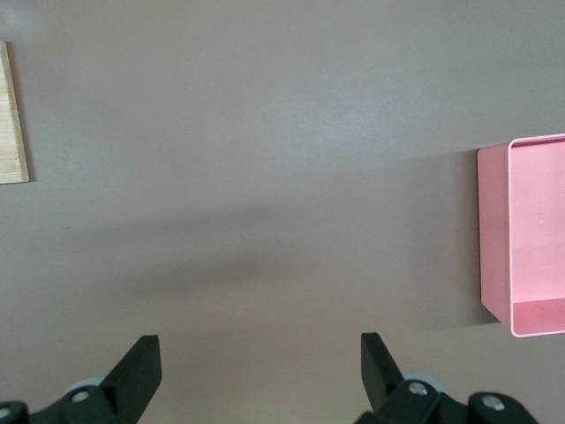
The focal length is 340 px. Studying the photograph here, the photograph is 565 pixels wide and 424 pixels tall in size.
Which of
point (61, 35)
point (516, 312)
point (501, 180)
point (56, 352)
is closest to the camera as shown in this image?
point (501, 180)

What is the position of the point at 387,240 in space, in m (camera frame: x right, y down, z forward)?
(0.191, 0.051, 0.633)

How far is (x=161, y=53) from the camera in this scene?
585mm

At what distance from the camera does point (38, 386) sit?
2.205ft

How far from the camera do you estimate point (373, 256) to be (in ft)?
2.090

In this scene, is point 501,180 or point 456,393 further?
point 456,393

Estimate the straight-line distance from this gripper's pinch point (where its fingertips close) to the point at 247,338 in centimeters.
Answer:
53.2

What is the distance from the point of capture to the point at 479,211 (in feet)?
2.047

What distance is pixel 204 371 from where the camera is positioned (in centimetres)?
66.9

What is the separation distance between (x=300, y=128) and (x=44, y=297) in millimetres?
578

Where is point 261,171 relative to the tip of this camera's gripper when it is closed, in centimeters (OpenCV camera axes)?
(-3.0, -13.4, 45.0)

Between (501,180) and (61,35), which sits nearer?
(501,180)

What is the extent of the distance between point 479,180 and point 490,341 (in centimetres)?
31.7

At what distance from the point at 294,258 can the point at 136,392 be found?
1.697 feet

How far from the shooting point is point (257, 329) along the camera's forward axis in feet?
2.156

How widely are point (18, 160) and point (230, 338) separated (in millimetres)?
497

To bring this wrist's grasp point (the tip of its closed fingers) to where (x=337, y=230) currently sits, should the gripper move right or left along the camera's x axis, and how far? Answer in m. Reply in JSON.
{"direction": "right", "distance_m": 0.108}

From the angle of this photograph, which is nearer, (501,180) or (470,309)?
(501,180)

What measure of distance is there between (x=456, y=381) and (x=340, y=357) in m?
0.240

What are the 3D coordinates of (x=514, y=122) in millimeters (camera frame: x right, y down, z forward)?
(408, -162, 602)

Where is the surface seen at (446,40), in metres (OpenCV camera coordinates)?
(0.278, -0.298, 0.582)

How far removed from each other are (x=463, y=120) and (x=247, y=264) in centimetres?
46.8

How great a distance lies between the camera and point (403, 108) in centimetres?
59.8

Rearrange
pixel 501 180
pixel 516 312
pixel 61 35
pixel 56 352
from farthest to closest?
pixel 56 352
pixel 516 312
pixel 61 35
pixel 501 180

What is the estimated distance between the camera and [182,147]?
0.608 meters

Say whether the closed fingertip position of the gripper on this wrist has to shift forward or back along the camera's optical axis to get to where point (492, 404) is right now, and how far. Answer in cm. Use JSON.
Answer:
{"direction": "back", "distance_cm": 7.0}

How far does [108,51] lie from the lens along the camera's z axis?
58.4 cm
